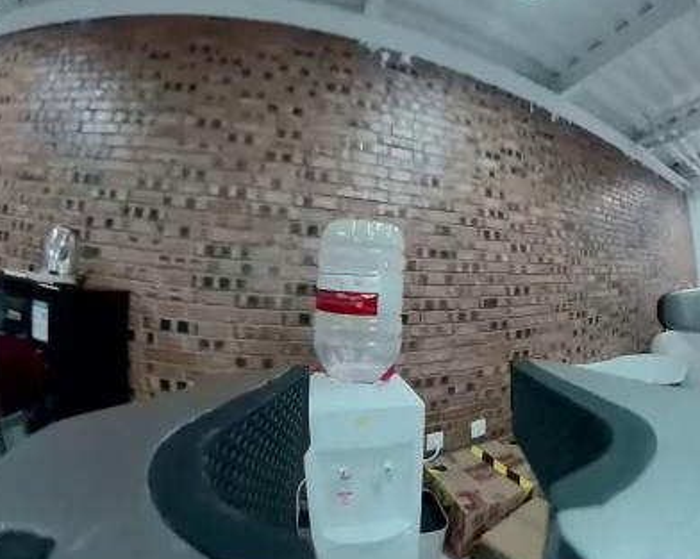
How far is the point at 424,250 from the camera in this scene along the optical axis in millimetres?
1207

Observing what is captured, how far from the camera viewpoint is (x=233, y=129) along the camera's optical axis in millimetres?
1057

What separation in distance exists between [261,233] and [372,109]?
2.602ft

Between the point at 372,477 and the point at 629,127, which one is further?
the point at 629,127

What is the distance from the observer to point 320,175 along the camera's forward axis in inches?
44.32

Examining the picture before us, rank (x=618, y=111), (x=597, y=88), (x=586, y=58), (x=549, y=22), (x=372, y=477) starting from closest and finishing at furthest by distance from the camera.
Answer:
(x=372, y=477)
(x=549, y=22)
(x=586, y=58)
(x=597, y=88)
(x=618, y=111)

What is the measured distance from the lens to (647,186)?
1.691 m

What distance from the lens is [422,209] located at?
120.8 centimetres

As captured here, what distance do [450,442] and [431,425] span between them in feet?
0.528

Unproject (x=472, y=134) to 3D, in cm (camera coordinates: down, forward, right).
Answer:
(-81.6, 126.5, 67.2)

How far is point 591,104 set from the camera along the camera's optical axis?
1.571m

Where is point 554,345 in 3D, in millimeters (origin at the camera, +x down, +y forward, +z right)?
(458, 1353, 1216)

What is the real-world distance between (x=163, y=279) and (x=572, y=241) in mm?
2258

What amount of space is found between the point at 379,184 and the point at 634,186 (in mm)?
2725

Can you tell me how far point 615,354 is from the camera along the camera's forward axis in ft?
4.858

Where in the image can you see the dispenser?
[365,493]

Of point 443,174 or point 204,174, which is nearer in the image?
point 204,174

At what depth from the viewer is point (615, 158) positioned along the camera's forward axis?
1567 millimetres
